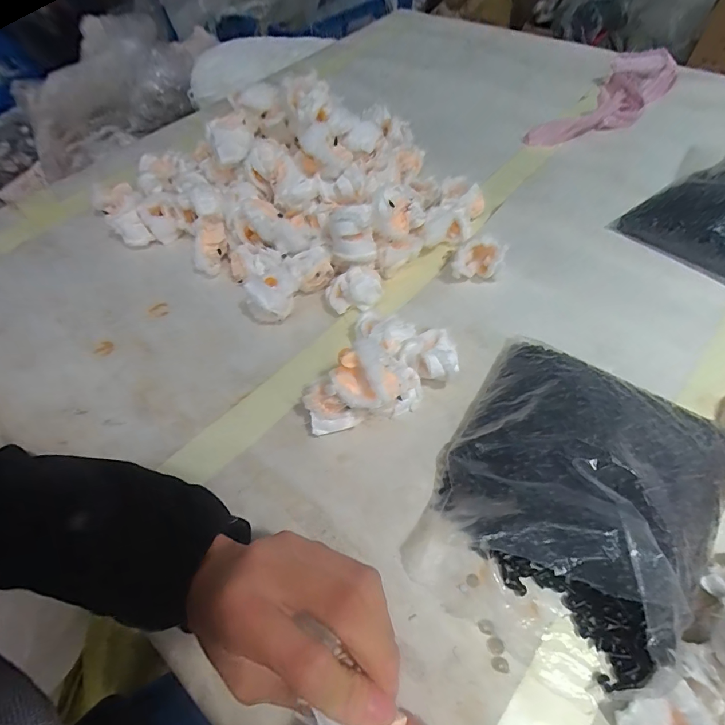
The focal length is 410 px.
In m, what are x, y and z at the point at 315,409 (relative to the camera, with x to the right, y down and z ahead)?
(-0.040, 0.041, 0.348)

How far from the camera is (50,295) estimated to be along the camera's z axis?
0.476 m

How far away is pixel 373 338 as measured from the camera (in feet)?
1.270

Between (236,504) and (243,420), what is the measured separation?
8.0cm

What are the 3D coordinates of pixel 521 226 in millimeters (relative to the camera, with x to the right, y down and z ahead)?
(197, -167, 509)

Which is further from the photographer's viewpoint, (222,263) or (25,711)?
(222,263)

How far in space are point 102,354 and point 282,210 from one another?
24.1 centimetres

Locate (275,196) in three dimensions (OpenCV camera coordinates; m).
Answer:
(-0.095, -0.180, 0.455)

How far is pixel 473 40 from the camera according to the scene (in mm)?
803

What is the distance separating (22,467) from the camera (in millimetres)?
322

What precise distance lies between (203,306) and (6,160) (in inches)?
70.64

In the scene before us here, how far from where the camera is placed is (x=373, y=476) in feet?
1.118

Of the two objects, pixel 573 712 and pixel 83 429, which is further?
pixel 83 429

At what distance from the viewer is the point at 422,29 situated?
0.815 metres

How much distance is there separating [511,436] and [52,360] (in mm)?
444

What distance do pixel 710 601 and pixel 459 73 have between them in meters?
0.833

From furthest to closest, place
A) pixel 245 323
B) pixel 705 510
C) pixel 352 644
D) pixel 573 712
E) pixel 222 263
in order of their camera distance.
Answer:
pixel 222 263
pixel 245 323
pixel 705 510
pixel 573 712
pixel 352 644

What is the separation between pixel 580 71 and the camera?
0.706m

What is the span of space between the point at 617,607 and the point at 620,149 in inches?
23.62

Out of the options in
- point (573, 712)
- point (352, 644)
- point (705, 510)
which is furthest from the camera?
point (705, 510)

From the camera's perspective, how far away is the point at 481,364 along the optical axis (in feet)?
1.341

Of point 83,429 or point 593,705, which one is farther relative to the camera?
point 83,429

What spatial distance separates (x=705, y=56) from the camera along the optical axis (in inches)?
59.13
